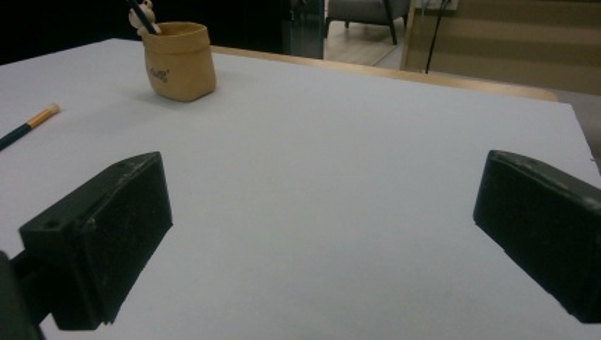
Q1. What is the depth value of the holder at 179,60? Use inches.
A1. About 13.5 in

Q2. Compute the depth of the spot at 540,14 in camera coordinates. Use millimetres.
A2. About 1197 mm

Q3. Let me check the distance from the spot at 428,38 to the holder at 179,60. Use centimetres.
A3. About 139.9 cm

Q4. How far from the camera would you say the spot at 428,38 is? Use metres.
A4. About 1.430 m

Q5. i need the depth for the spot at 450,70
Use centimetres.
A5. About 146.0 cm

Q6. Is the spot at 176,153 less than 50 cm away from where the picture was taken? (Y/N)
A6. Y

